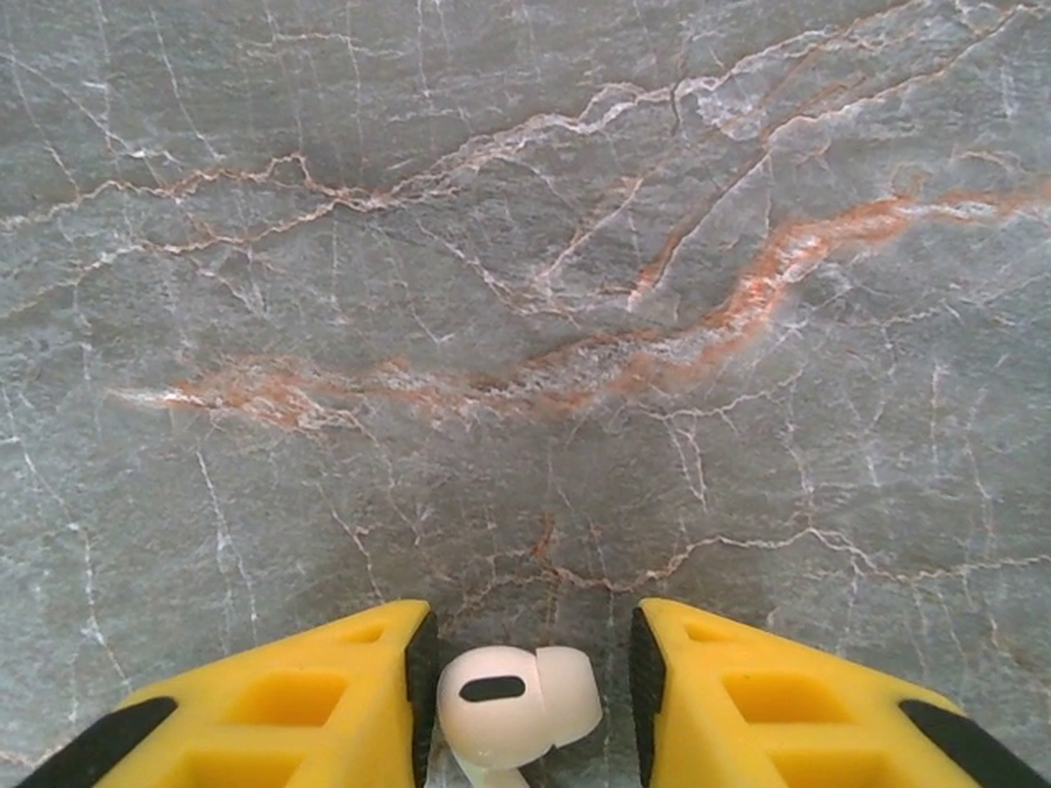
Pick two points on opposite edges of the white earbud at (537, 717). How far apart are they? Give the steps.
Actual size ≈ 2.2 cm
Opposite edges: (439, 717), (600, 717)
Size in the image = 600 - 439 = 161 px
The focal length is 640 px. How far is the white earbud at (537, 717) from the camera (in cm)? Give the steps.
Distance from the camera = focal length * actual size / size in the image = 640 * 2.2 / 161 = 8.7 cm
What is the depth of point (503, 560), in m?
0.096
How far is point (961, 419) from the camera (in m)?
0.093
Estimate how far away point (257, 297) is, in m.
0.099
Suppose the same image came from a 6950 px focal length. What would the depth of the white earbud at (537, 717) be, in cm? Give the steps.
Distance from the camera = focal length * actual size / size in the image = 6950 * 2.2 / 161 = 95.0 cm
